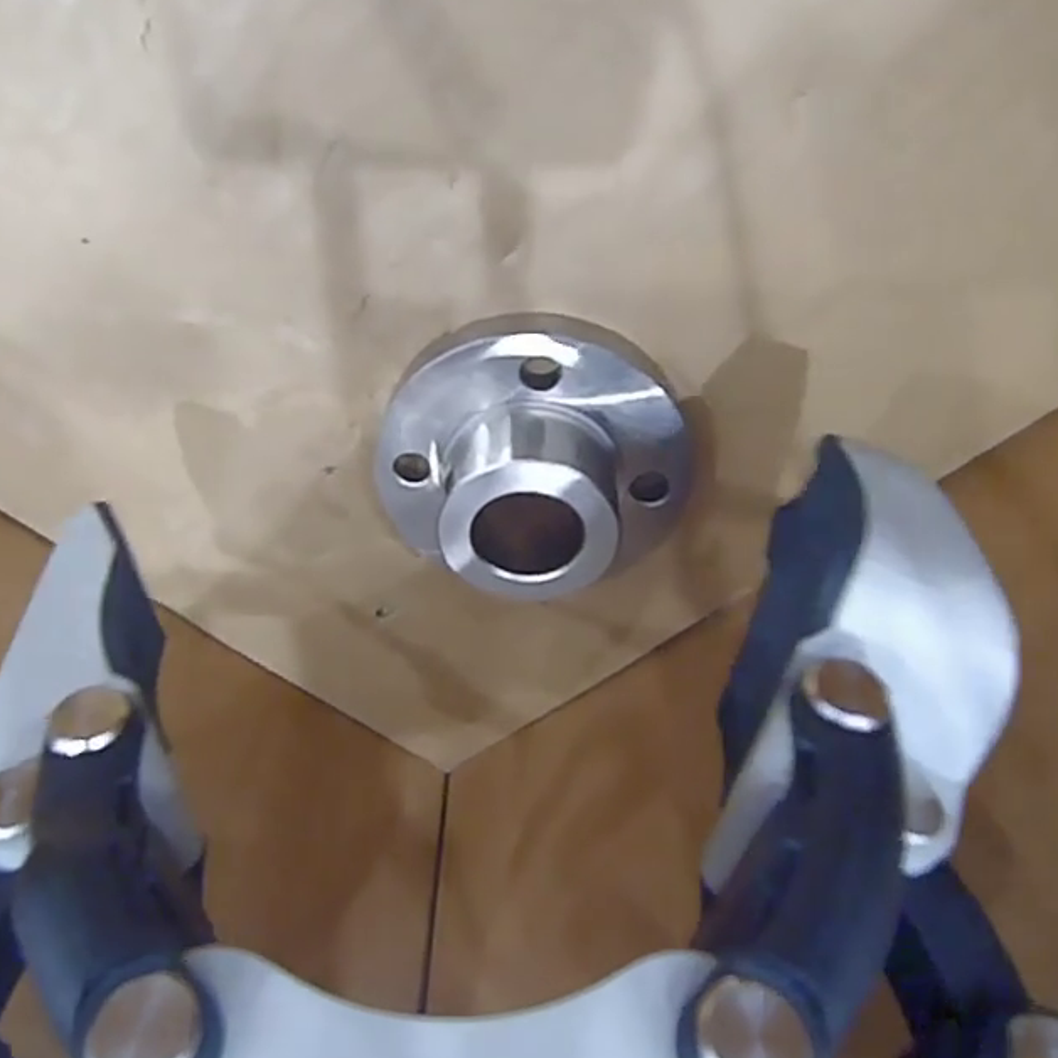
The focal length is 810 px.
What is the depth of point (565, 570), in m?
0.13
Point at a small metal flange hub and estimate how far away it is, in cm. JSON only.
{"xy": [529, 464], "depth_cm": 12.3}
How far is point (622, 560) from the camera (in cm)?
14.8
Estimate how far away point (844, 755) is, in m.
0.08
